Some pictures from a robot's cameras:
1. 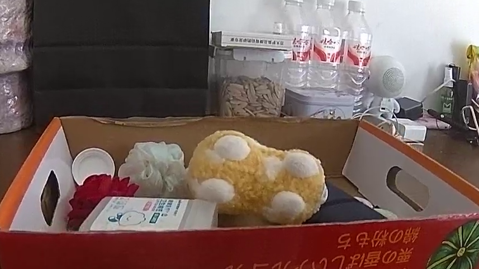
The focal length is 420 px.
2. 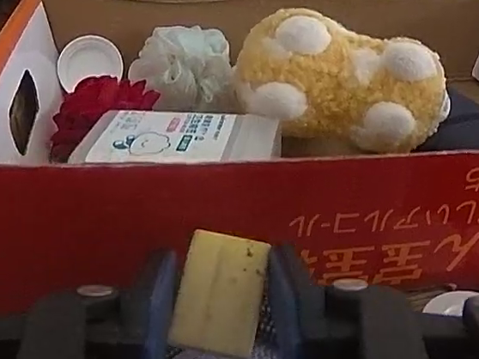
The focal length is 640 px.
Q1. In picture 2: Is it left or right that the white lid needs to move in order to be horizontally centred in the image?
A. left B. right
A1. B

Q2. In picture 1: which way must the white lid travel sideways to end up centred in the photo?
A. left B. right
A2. B

